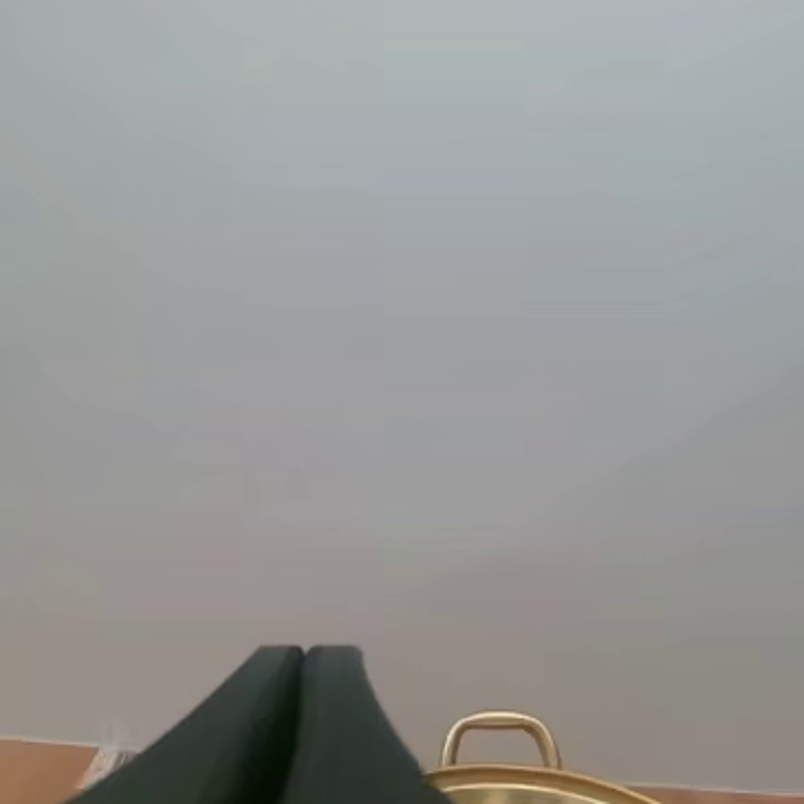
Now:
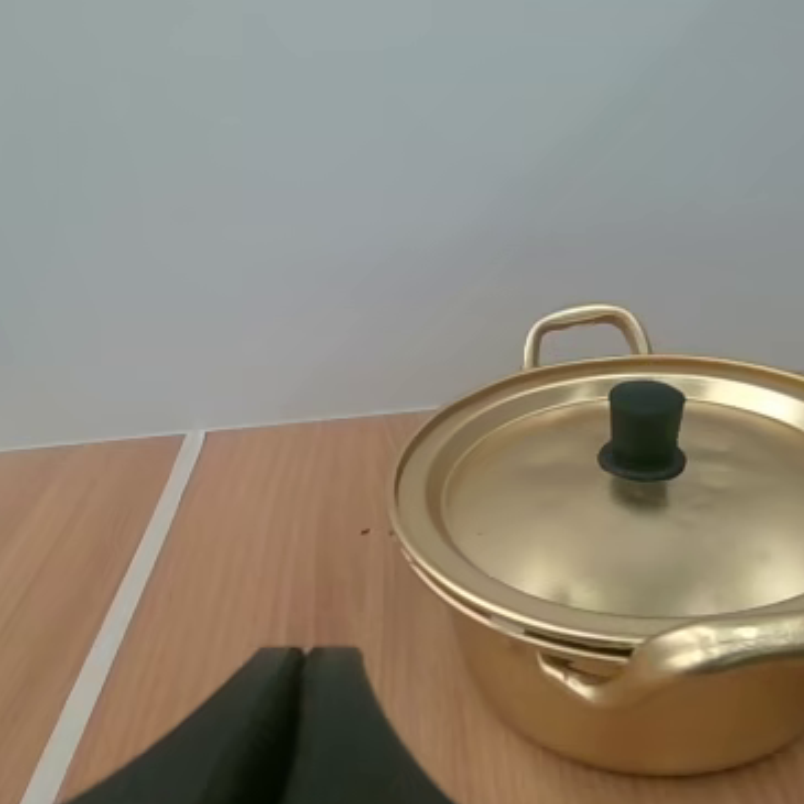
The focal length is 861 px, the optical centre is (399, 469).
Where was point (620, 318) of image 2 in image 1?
[535, 729]
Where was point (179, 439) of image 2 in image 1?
[91, 753]
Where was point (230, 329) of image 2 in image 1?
[172, 655]
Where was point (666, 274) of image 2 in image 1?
[582, 679]
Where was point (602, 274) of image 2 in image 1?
[525, 669]
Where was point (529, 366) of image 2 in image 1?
[448, 763]
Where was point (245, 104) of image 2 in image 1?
[237, 468]
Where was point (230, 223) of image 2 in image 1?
[197, 562]
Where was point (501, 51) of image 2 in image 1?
[463, 470]
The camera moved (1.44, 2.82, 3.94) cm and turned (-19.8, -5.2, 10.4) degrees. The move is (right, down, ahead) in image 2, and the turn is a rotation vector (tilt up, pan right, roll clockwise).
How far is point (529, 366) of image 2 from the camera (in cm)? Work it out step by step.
In image 1: (448, 763)
Lens distortion: small
Without the rotation = (448, 763) rotated by (19.8, 5.2, -10.4) degrees = (547, 438)
Shift in y = 438 - 366 = 72 px
Pixels from centre = 438 - 469 = -31 px
Depth = (focal length * move down - pixels from centre * move ahead) / shift = (861 * 2.82 - (-31) * 3.94) / 72 = (2428.02 - (-122.14)) / 72 = 2550.16 / 72 = 35.4 cm
